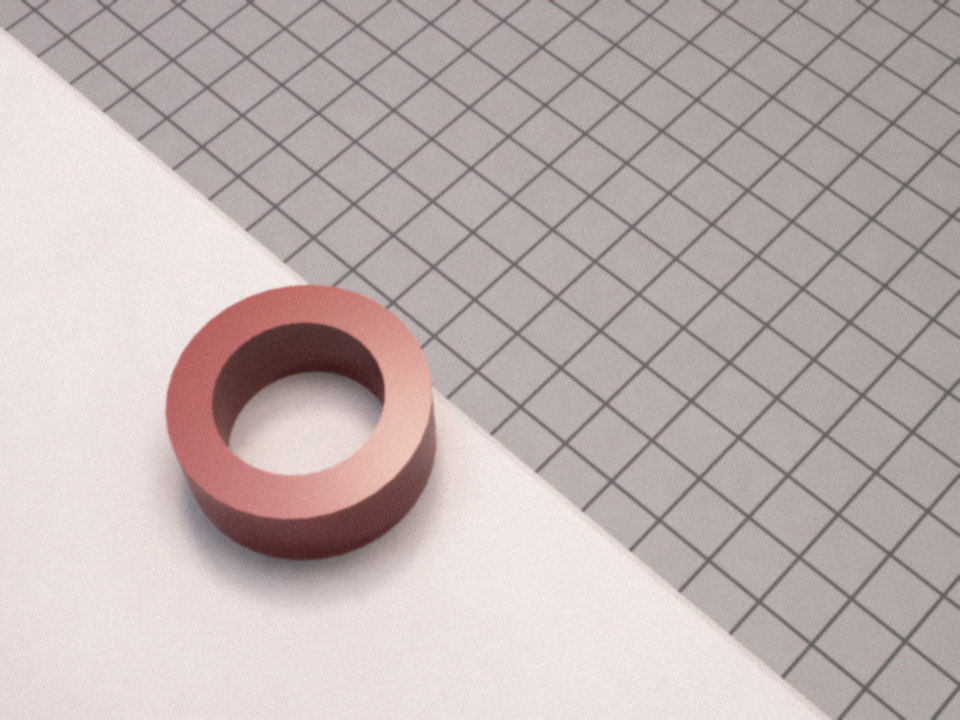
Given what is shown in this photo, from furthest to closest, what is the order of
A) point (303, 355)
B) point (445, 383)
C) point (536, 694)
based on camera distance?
point (445, 383) → point (303, 355) → point (536, 694)

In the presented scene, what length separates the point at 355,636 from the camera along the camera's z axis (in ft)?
0.902

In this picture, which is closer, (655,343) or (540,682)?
(540,682)

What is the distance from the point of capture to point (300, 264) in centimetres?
130.0

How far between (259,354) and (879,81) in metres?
1.197

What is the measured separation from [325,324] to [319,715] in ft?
0.236

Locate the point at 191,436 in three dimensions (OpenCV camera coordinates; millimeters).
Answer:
(-52, 14, 275)

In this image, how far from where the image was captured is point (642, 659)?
271mm

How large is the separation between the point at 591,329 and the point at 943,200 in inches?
13.23

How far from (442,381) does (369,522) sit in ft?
3.159

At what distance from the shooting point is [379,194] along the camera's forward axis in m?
1.335

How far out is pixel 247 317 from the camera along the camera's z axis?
0.942ft

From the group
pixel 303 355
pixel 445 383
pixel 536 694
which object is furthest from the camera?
pixel 445 383

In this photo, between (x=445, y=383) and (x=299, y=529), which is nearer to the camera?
(x=299, y=529)

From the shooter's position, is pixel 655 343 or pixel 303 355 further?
pixel 655 343

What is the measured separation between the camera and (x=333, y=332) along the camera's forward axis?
11.32 inches

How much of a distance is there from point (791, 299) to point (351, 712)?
3.442 feet

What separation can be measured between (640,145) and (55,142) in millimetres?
1060

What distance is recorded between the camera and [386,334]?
28.5cm

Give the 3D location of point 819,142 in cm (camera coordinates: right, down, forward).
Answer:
(30.4, -19.5, 135.3)

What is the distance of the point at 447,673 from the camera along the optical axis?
0.889ft

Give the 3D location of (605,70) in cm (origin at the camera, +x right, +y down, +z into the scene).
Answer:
(11.6, -26.8, 140.1)

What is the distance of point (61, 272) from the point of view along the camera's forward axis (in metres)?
0.316
